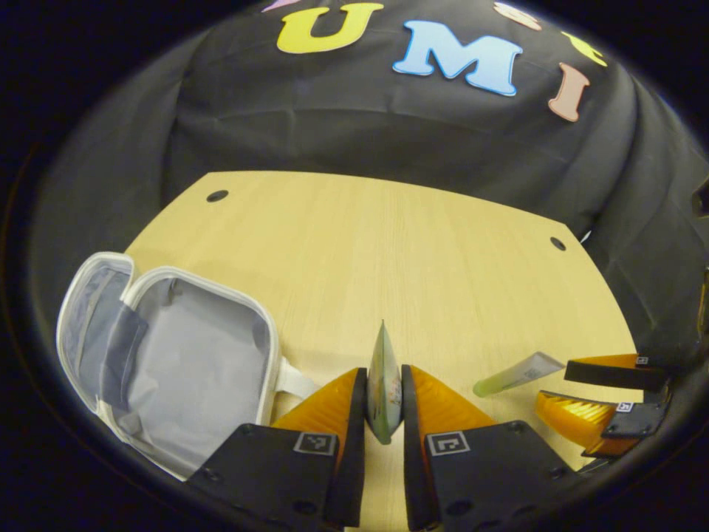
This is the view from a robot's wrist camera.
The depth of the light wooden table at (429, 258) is 413 mm.
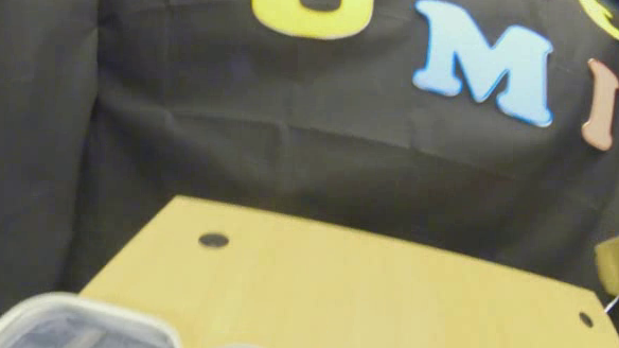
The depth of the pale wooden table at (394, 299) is 557 mm.
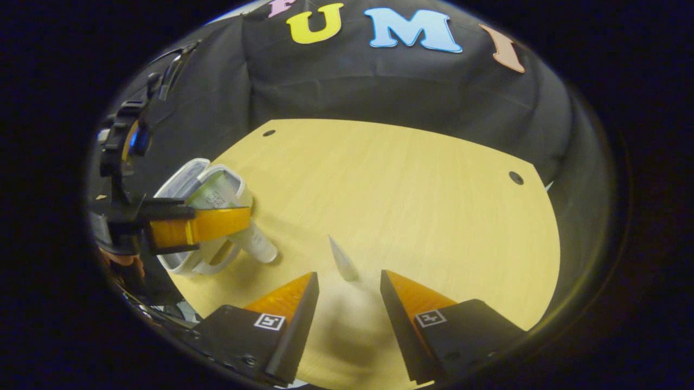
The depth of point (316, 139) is 465 mm.
